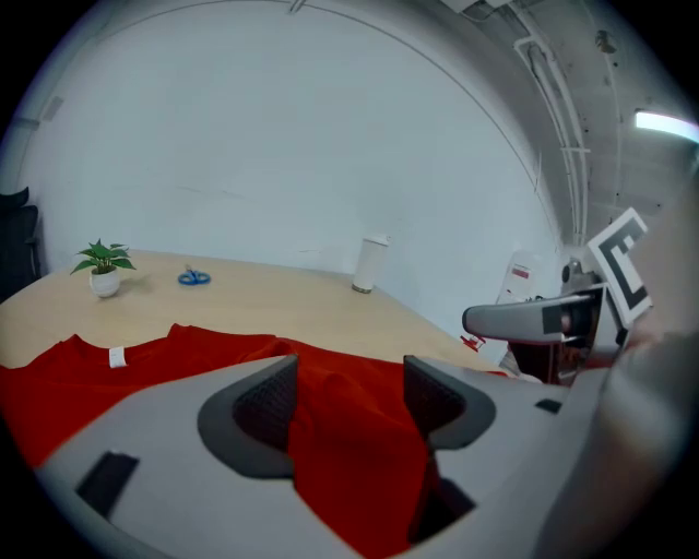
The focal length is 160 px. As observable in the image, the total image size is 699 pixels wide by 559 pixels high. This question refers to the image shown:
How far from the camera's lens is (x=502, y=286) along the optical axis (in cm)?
130.5

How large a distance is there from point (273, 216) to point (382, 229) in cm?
46.7

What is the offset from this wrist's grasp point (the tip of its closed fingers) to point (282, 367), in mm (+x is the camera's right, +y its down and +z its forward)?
(-43, -9, -37)

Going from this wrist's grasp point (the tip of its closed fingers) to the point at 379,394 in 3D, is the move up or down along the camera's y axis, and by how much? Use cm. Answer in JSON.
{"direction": "down", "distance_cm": 8.2}

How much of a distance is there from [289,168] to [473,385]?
710mm

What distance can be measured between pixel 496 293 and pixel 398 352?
5.432 ft

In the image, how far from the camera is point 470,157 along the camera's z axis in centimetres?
77.6

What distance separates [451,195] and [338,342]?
39.02 inches

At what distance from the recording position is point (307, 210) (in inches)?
23.59

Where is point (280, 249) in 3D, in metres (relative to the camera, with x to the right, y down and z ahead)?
(-0.287, -0.111, 0.609)

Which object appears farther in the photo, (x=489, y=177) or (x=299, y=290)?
(x=489, y=177)

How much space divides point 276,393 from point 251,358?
0.116 m

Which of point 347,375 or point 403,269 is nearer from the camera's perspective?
point 347,375

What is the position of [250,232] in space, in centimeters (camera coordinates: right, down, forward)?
(-38.5, -17.2, 54.8)

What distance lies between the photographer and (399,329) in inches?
13.92

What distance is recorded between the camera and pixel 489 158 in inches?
32.72

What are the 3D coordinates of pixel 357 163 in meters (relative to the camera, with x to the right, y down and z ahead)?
(0.017, -0.473, 0.599)

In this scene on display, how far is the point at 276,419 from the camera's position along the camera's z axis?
0.061m

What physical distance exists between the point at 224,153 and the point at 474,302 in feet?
5.807

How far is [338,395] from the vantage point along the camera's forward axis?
5.69 inches

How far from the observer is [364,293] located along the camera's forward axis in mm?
534

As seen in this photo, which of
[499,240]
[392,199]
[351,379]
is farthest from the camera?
[499,240]

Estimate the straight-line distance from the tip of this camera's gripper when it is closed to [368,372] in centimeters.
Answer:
10.9

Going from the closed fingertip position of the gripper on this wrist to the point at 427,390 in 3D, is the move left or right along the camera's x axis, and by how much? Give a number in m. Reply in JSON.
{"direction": "right", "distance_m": 0.027}

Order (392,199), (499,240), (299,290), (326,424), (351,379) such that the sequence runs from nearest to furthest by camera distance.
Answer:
(326,424), (351,379), (299,290), (392,199), (499,240)

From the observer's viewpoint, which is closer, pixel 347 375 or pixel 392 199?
pixel 347 375

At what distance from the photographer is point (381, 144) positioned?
1.967 ft
